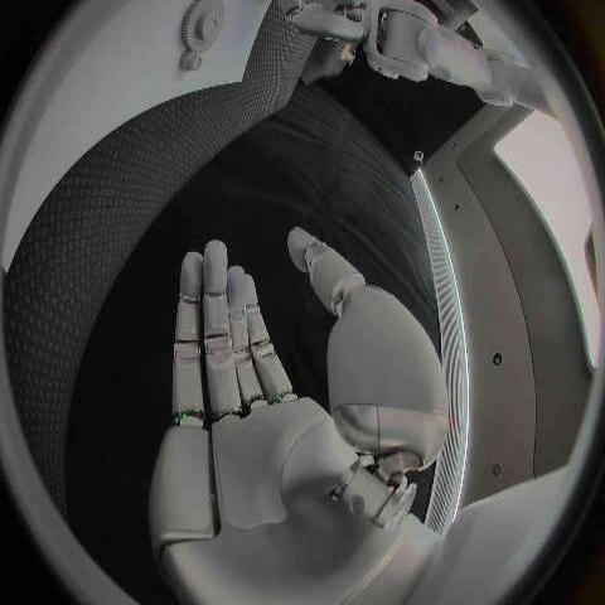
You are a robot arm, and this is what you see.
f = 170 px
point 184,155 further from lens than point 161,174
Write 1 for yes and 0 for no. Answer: 1
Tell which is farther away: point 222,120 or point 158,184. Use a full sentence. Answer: In this photo, of point 222,120 and point 158,184, the more distant one is point 222,120.
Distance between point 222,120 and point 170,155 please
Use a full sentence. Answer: The direct distance between point 222,120 and point 170,155 works out to 0.136 m.
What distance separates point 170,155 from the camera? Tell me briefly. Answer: From the lens, point 170,155 is about 0.170 m away.
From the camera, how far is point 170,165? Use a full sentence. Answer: The distance between the camera and point 170,165 comes out to 0.182 m.
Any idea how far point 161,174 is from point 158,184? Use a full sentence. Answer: A straight line from point 161,174 to point 158,184 would be 0.013 m long.
